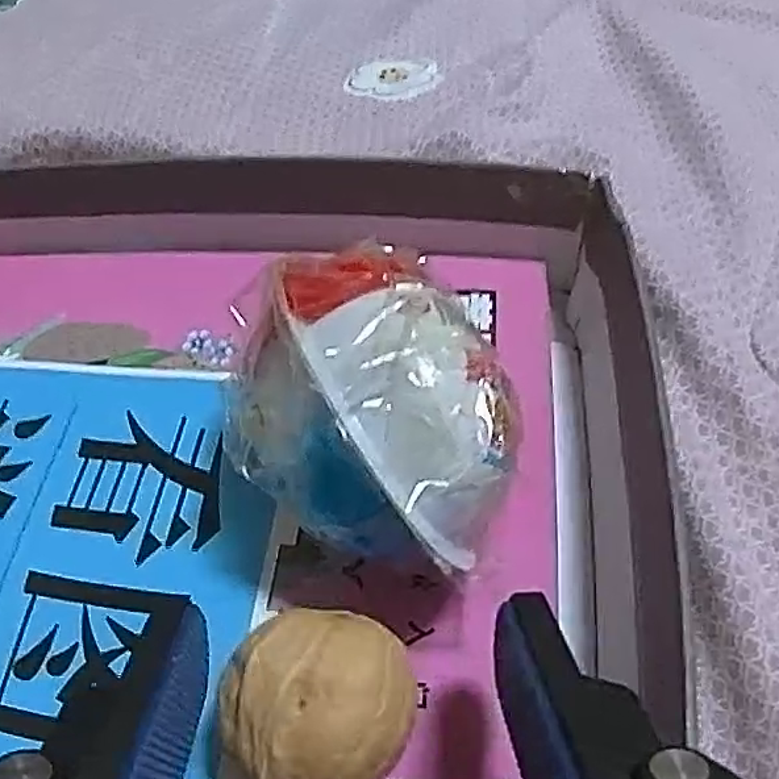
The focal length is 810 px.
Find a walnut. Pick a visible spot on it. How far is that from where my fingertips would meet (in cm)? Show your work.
Where the fingertips would meet: pixel (364, 630), depth ≈ 12.9 cm
Walnut: pixel (320, 727), depth ≈ 11.6 cm
Ahead = object depth - fingertip depth = 11.6 - 12.9 = -1.3 cm
Right of the fingertips ≈ -0.7 cm
Down from the fingertips ≈ 1.2 cm
Total distance = sqrt(ahead^2 + right^2 + down^2) = sqrt((-1.3)^2 + (-0.7)^2 + 1.2^2) = 1.9 cm
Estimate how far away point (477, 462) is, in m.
0.131
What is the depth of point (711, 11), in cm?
34.0
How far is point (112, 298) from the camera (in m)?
0.224
